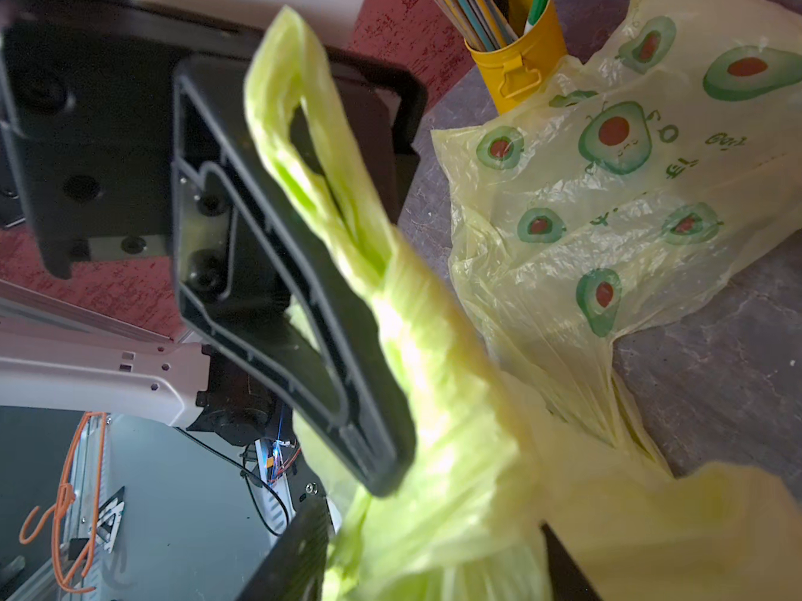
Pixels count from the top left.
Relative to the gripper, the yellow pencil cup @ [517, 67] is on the right.
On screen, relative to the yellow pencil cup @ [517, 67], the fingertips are lower.
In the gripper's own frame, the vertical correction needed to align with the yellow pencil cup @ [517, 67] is 100 millimetres up.
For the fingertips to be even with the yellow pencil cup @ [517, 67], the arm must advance 392 millimetres.
